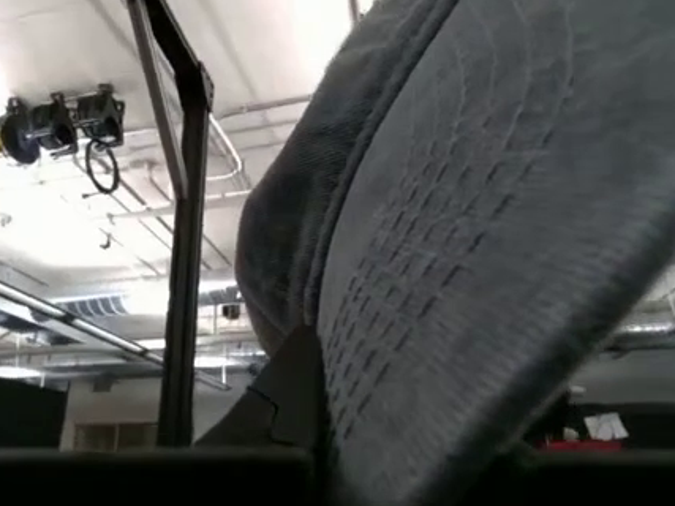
Query: Range to the spot at pixel (11, 392)? Roughly is fine.
Result: roughly 2.4m
Query: Range to the spot at pixel (653, 362)? Roughly is fine.
Result: roughly 4.5m
Query: Range to the spot at pixel (0, 392)? Roughly is fine.
Result: roughly 2.3m
